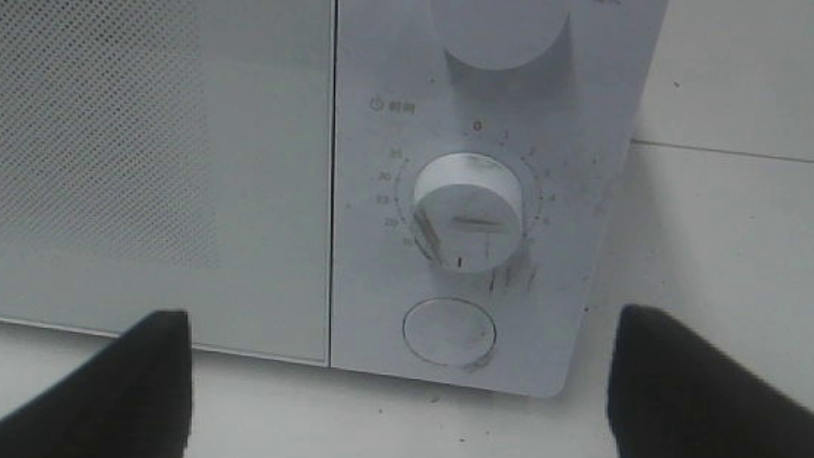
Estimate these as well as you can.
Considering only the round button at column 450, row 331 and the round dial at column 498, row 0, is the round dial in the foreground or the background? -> the foreground
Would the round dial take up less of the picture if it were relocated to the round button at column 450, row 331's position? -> yes
